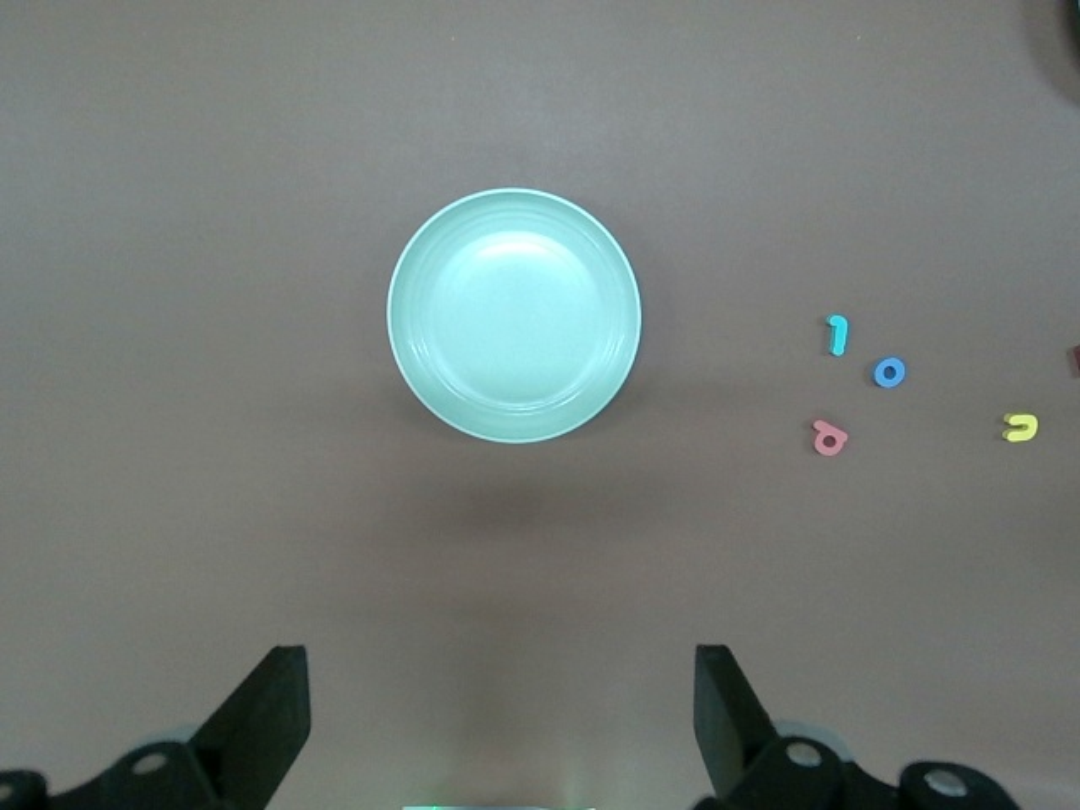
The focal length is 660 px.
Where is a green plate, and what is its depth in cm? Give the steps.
Position in the image: (512, 302)
Opposite edges: (388, 316), (640, 316)
Apparent size = 640 - 388 = 252 px
Physical size: about 19.6 cm
Distance = focal length * physical size / apparent size = 660 * 19.6 / 252 = 51.3 cm
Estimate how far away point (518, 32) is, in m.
0.483
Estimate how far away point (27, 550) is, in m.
0.584
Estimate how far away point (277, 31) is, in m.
0.483
